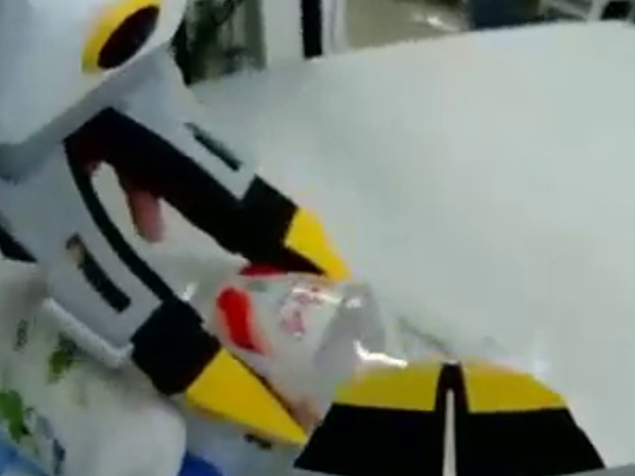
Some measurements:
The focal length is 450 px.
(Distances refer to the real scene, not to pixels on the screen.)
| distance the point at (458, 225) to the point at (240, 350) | 179 millimetres |
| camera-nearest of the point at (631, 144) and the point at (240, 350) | The point at (240, 350) |
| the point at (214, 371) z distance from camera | 135 millimetres |
